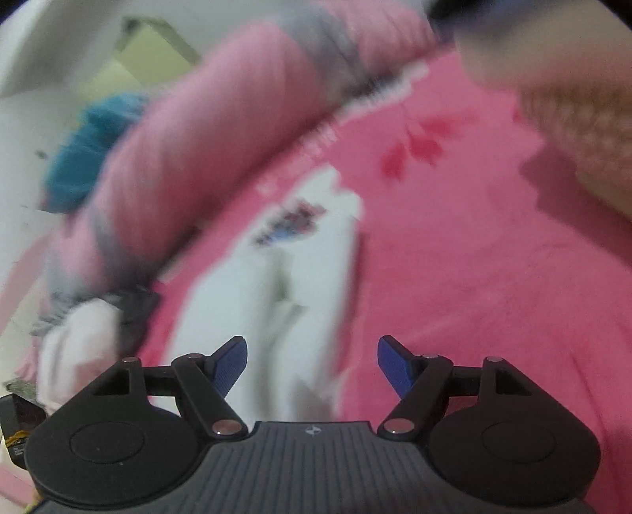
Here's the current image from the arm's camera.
What is the distance between the camera and the spot at pixel (377, 365)? Round it. Answer in a sentence.
That's 16 cm.
Estimate the camera's range to the spot at pixel (373, 121). Round it. Tell me briefly.
Maybe 40 cm.
Give me the range from the camera to the spot at pixel (333, 230). Round it. Answer in a sentence.
I'd estimate 28 cm.
